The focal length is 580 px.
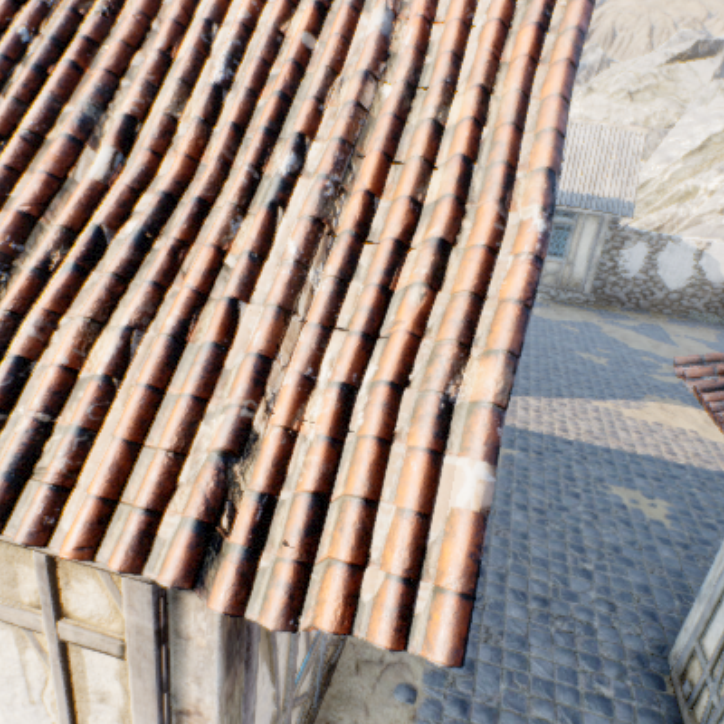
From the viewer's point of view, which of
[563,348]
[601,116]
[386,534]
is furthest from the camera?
[601,116]

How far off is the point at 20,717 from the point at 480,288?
2.88 meters

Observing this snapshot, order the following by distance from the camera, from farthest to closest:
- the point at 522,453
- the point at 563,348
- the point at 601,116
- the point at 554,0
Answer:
the point at 601,116, the point at 563,348, the point at 522,453, the point at 554,0

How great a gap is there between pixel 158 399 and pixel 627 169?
24068 mm

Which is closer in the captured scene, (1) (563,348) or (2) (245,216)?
(2) (245,216)

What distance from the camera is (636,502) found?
28.7 ft

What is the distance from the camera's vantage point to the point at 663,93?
47669mm

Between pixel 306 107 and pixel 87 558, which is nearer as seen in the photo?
pixel 87 558

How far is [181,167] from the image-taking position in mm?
2724

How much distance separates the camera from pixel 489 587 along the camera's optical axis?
253 inches

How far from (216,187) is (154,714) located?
2.28m

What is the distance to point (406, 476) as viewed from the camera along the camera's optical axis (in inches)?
77.4

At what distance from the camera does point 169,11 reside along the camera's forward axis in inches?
132

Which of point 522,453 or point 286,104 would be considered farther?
point 522,453

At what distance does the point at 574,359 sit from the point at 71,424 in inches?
601

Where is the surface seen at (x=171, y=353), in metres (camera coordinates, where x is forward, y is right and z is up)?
(2.29, -0.74, 0.02)

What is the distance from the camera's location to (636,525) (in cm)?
808

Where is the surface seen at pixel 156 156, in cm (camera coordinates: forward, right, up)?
(280, -93, 91)

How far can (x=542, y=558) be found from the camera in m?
7.08

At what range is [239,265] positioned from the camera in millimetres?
2434

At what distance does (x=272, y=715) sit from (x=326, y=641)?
133cm

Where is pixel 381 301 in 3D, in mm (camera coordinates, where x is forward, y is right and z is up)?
(2341, 77, 226)

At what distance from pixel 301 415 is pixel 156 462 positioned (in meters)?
0.54
